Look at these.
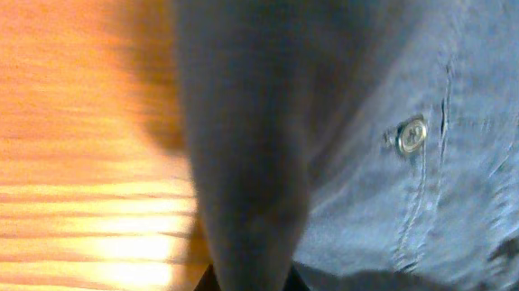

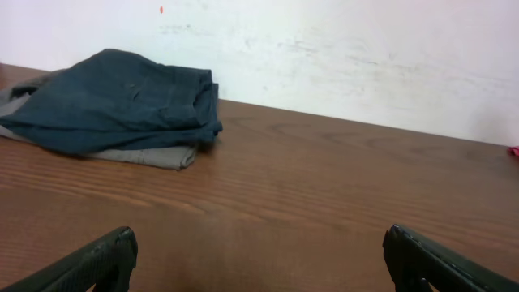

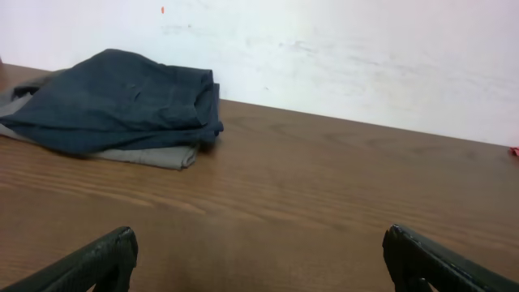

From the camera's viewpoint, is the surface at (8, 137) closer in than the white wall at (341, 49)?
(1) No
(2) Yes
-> (2)
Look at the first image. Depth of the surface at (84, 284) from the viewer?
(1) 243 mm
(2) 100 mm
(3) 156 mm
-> (3)
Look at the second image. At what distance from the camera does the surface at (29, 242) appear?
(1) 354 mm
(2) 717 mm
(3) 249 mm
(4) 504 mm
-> (3)
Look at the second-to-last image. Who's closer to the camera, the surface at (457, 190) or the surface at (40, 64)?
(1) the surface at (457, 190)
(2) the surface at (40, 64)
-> (1)
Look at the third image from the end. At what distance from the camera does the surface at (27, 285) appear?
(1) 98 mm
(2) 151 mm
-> (2)
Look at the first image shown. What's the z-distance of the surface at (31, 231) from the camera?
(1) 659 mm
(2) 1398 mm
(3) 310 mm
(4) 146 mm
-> (4)
